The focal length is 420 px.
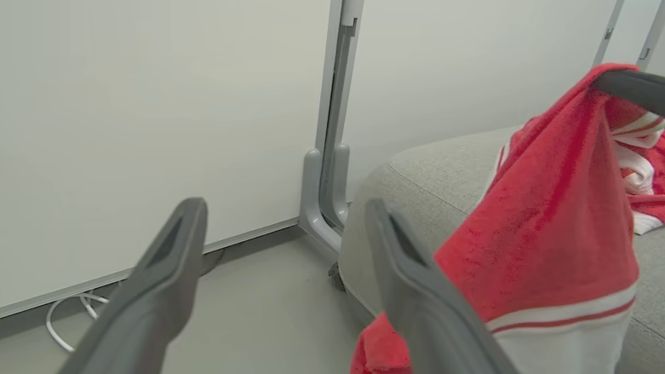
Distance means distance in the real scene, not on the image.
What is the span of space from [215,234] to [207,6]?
1.384ft

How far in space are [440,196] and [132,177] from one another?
0.477 meters

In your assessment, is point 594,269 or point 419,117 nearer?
point 594,269

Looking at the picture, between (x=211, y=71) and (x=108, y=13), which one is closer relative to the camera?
(x=108, y=13)

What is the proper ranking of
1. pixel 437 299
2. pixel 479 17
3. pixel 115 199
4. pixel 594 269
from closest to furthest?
1. pixel 437 299
2. pixel 594 269
3. pixel 115 199
4. pixel 479 17

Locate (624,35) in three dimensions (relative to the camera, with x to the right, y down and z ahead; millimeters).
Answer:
(935, -487, 1372)

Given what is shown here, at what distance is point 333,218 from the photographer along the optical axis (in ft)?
3.162

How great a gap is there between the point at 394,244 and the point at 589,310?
191 mm

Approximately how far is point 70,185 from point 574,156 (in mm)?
645

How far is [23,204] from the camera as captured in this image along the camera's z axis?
22.39 inches

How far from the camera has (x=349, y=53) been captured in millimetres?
819

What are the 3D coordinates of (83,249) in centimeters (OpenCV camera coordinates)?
(-41.1, 10.3, 65.4)

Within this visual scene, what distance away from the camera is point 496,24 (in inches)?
41.40

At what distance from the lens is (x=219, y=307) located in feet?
2.547

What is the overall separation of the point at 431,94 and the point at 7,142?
86.1cm

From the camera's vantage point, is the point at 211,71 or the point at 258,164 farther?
the point at 258,164

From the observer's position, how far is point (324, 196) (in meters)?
0.959

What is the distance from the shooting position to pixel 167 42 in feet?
1.956

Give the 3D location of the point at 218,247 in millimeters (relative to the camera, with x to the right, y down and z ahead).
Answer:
(-232, 123, 833)

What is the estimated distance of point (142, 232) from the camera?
0.709m

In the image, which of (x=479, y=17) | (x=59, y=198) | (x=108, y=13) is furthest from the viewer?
(x=479, y=17)

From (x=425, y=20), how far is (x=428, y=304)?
926 mm

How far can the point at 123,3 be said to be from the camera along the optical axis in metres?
0.539
